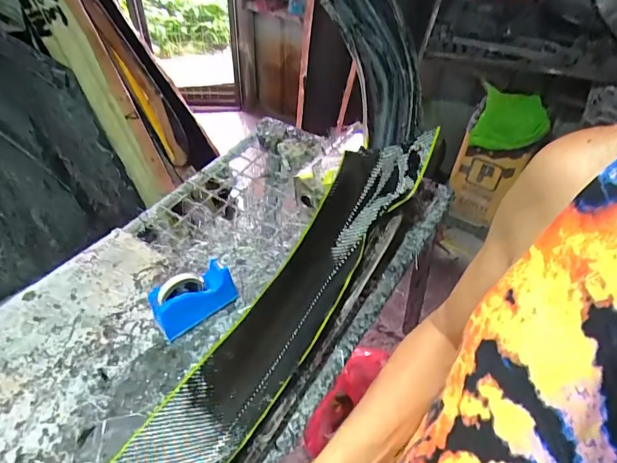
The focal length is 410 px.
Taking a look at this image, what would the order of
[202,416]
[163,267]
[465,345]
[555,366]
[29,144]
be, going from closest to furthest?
[555,366]
[465,345]
[202,416]
[163,267]
[29,144]

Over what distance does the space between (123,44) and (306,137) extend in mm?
1163

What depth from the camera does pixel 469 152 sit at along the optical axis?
1.836m

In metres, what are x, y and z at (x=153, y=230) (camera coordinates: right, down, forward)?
(-0.381, -0.002, 1.016)

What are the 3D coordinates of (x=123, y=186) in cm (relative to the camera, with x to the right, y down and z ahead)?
(-76.2, -18.6, 170.0)

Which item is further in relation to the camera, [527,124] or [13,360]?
[527,124]

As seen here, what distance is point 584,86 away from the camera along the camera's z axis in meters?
1.811

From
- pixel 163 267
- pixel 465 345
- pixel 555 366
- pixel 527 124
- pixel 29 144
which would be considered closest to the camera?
pixel 555 366

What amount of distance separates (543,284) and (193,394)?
0.541 meters

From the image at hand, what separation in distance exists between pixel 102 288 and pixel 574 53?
1.580 meters

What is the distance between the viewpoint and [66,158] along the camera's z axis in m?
1.614

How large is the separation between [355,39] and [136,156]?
1.018m

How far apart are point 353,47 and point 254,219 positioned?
50.2 cm

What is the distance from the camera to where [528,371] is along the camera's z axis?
239 millimetres

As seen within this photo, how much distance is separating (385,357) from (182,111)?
168.9cm

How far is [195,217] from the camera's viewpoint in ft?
3.423

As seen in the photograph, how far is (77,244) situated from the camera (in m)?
1.630

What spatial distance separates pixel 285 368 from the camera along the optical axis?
0.706 meters

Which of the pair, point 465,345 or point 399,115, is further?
point 399,115

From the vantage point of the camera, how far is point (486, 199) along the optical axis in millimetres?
1936

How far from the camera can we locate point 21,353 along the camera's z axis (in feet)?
2.543

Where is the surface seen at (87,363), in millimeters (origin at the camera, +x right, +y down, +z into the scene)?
(-409, 244, 761)

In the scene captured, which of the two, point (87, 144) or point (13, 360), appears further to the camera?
point (87, 144)
